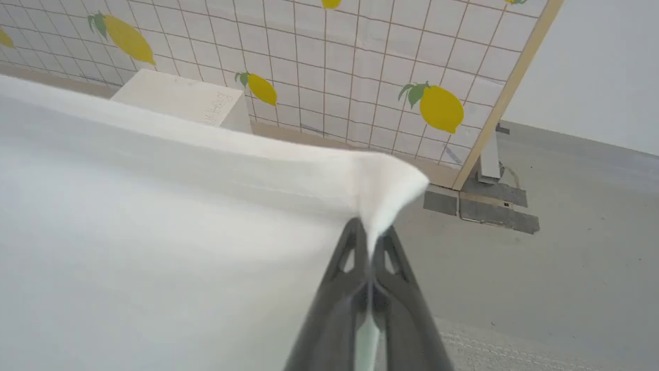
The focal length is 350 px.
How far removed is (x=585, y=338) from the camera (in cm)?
55.3

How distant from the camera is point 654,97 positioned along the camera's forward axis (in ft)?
2.10

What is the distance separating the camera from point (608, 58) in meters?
0.61

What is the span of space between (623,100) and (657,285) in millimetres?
380

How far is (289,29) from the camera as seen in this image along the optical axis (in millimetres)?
567

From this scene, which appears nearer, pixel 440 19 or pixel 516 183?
pixel 440 19

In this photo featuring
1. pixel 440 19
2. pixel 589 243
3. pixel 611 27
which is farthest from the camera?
pixel 589 243

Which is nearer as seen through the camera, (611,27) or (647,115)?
(611,27)

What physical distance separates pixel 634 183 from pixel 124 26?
45.38 inches

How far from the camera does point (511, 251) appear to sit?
0.66 m

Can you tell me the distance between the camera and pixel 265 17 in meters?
0.56

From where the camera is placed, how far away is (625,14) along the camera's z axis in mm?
553

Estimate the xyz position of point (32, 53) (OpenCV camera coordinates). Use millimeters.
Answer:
(-649, -290, 787)

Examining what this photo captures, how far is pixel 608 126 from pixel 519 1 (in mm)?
481

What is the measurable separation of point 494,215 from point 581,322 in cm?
24.8

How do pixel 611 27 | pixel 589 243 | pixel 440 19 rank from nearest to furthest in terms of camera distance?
pixel 440 19 → pixel 611 27 → pixel 589 243

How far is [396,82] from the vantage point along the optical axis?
1.907ft

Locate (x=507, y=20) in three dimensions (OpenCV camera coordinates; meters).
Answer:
(0.243, -0.225, 0.456)

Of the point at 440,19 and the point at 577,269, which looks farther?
the point at 577,269

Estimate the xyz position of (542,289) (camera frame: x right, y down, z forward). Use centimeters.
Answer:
(40.0, 19.4, 61.0)

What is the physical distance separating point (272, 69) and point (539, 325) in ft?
2.15

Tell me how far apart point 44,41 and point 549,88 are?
1064mm

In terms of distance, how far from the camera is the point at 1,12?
2.348 feet
